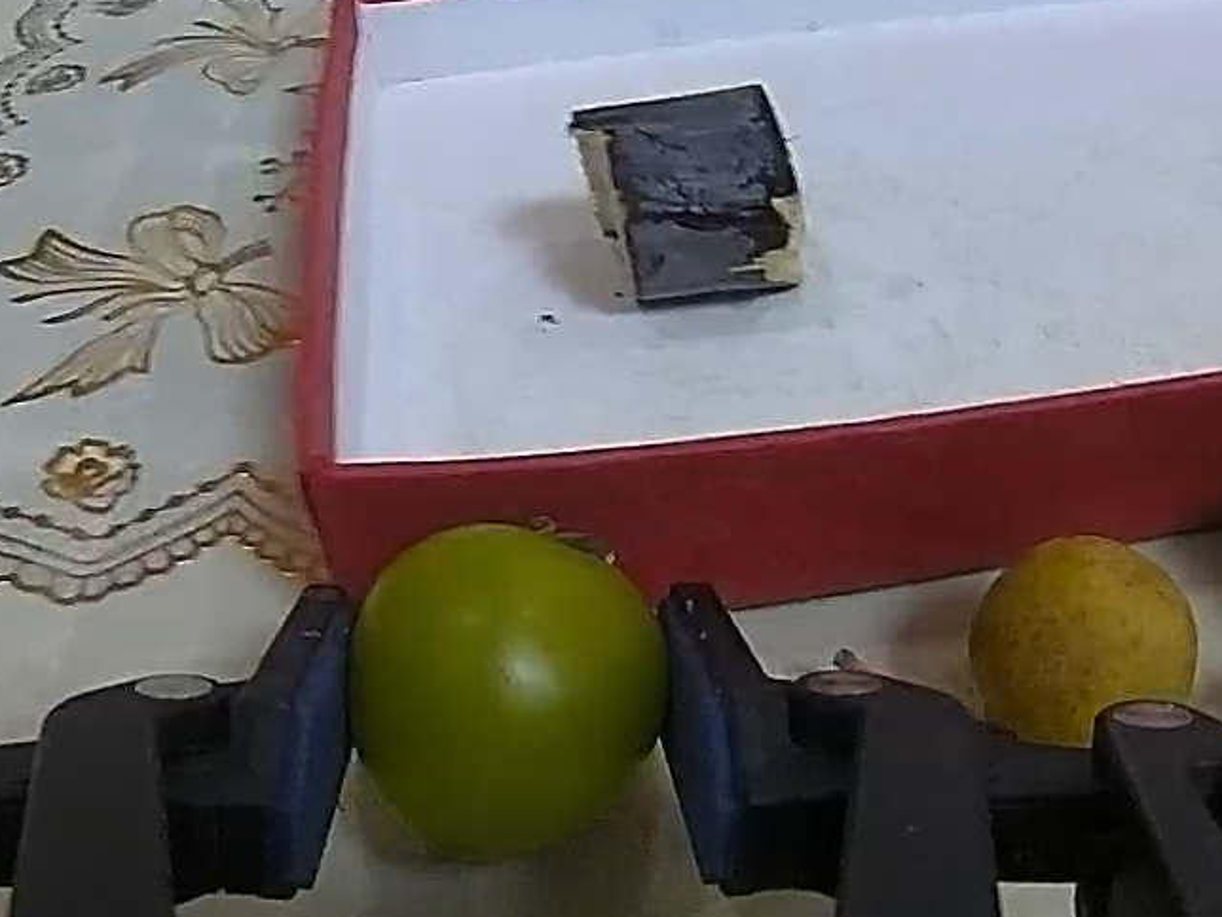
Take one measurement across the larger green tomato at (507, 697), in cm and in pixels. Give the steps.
Real span ≈ 3.3 cm
Edge pixels: (507, 526), (507, 857)
Apparent span = 857 - 526 = 331 px
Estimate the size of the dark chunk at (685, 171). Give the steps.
Real span ≈ 3.4 cm
Edge pixels: (675, 97), (704, 298)
Apparent span = √((704 - 675)² + (298 - 97)²) = 203 px
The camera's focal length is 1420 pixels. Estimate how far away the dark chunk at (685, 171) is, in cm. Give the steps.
Depth = focal length · real span / apparent span = 1420 · 3.4 / 203 = 23.8 cm
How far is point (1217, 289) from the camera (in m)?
0.237
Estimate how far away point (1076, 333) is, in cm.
23.0
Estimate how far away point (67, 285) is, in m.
0.276
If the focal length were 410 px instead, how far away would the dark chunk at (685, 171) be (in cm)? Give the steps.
Depth = focal length · real span / apparent span = 410 · 3.4 / 203 = 6.9 cm
